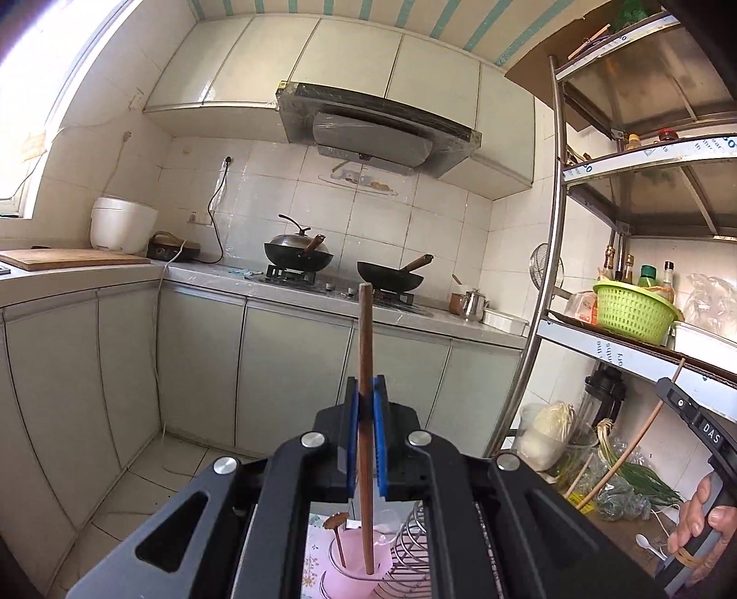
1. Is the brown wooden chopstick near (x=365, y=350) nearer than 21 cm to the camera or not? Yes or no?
yes
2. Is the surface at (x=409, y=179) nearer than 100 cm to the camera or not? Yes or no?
no
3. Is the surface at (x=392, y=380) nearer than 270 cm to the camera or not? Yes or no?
yes
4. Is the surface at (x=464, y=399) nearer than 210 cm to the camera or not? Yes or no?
yes
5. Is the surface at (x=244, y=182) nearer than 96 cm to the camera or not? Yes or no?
no
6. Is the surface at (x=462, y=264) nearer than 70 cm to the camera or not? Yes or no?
no
